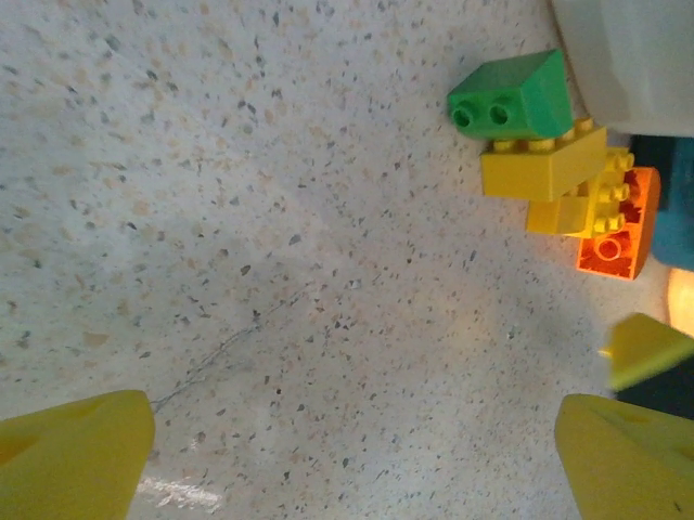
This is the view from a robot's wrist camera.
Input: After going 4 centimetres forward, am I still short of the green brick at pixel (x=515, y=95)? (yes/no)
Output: yes
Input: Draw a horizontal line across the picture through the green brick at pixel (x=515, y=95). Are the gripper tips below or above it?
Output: The gripper tips appear below the green brick at pixel (x=515, y=95) in the picture.
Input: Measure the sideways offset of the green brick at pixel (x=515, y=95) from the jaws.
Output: About 2.1 inches right.
